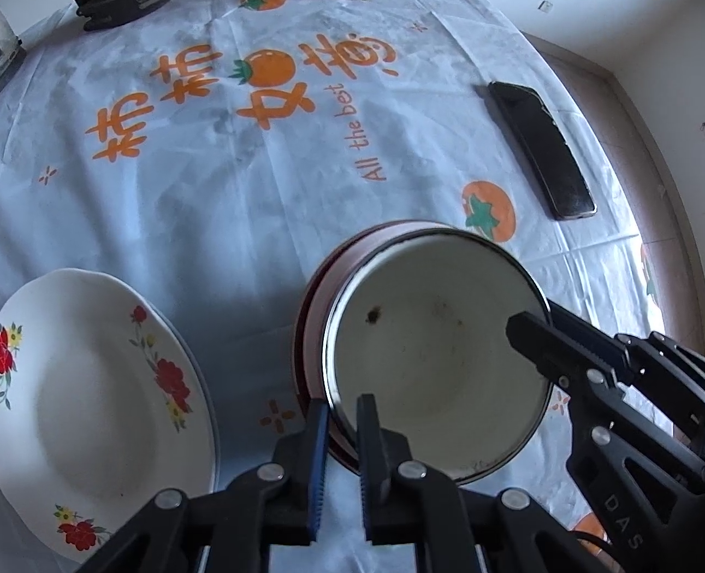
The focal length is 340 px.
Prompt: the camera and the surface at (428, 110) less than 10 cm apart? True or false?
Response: false

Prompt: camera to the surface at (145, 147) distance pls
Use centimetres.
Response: 20.0

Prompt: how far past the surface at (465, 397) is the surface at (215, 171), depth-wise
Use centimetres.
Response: 5.0

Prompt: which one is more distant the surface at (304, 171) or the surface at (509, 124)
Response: surface at (509, 124)

